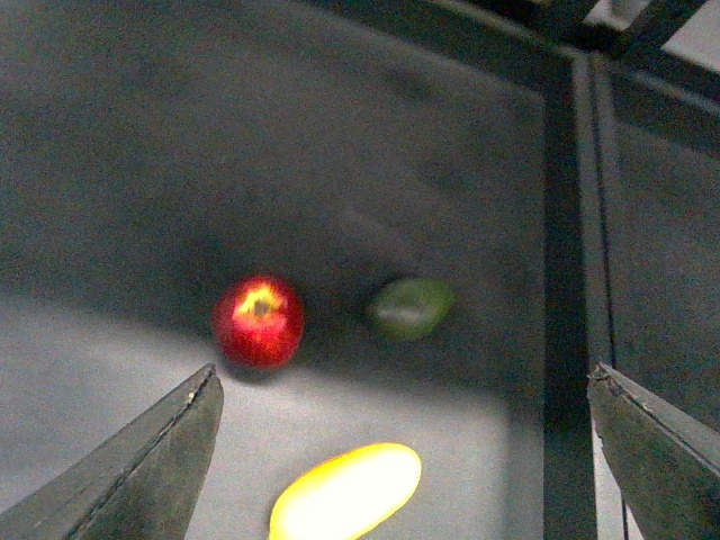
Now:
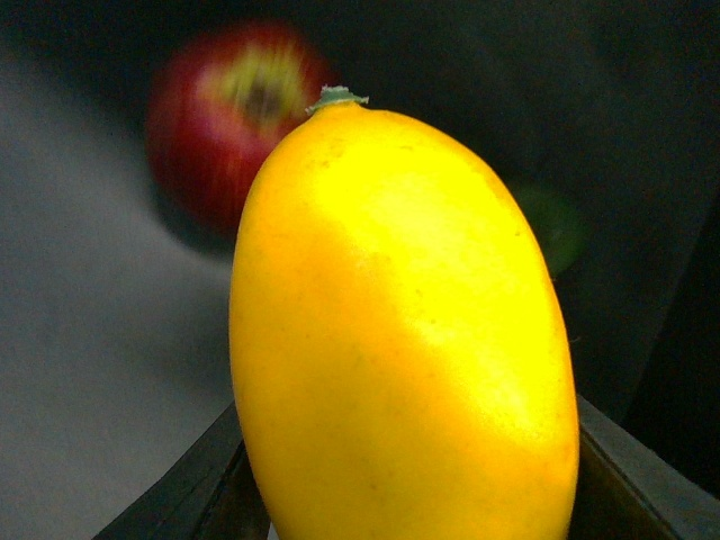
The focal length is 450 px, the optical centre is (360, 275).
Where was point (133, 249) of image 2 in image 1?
[224, 362]
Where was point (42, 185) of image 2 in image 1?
[172, 345]
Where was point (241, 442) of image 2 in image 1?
on the gripper
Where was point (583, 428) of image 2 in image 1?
on the gripper
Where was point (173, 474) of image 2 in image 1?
on the gripper
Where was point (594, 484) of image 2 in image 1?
on the gripper
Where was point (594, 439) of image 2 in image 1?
on the gripper
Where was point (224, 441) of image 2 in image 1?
on the gripper
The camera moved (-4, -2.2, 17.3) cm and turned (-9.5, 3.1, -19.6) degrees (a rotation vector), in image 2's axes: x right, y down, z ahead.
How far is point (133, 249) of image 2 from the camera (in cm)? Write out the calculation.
Same point in image 1: (224, 362)
Lens distortion: small
Corrected for the turn = (224, 362) rotated by (9.5, -3.1, 19.6) degrees = (190, 234)
Disparity in x = 190 - 133 = 57 px
Pixels from centre = 190 - 360 = -170 px
Depth = (focal length * move right - pixels from centre * move ahead) / disparity = (450 * (-4) - (-170) * 17.3) / 57 = (-1800 - (-2941)) / 57 = 1141 / 57 = 20.0 cm
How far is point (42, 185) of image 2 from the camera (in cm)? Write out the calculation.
Same point in image 1: (172, 345)
Lens distortion: small
Corrected for the turn = (172, 345) rotated by (9.5, -3.1, 19.6) degrees = (143, 199)
Disparity in x = 143 - 42 = 101 px
Pixels from centre = 143 - 360 = -217 px
Depth = (focal length * move right - pixels from centre * move ahead) / disparity = (450 * (-4) - (-217) * 17.3) / 101 = (-1800 - (-3754.1)) / 101 = 1954.1 / 101 = 19.3 cm
